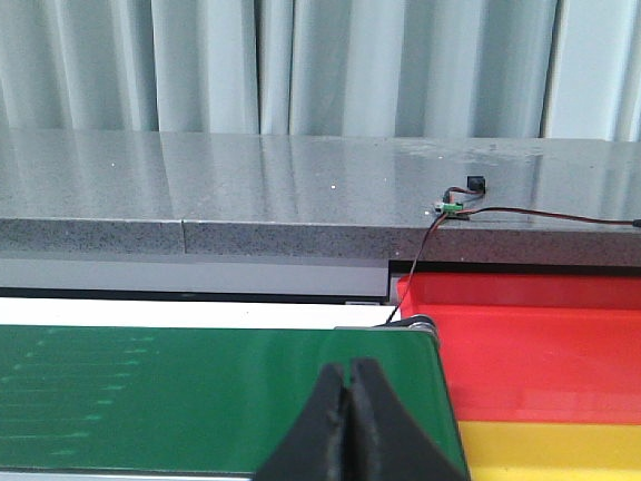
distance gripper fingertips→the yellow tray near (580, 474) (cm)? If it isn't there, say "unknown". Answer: 31.9 centimeters
